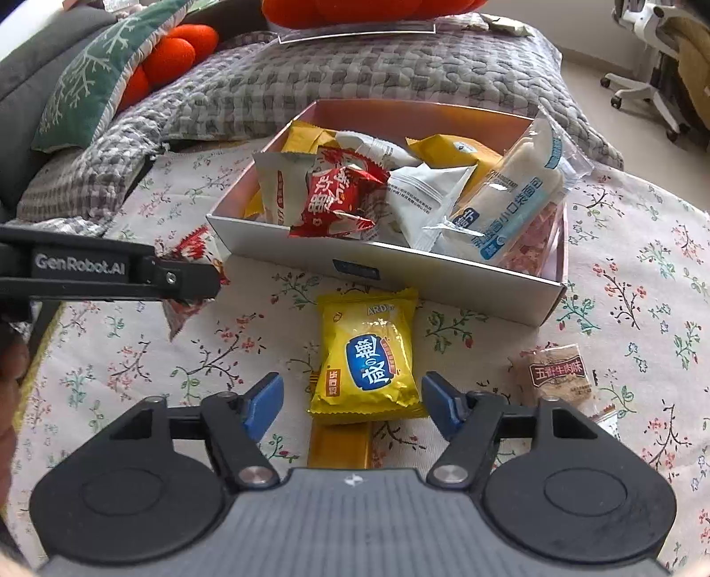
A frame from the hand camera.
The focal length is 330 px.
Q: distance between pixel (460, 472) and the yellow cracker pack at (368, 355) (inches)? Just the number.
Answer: 4.5
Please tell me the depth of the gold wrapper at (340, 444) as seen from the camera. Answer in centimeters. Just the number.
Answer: 16.6
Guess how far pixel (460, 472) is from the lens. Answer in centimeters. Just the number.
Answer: 5.7
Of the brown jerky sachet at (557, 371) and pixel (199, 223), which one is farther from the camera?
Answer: pixel (199, 223)
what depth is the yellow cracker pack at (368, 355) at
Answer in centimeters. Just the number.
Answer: 17.1
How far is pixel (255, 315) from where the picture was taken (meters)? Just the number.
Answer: 0.230
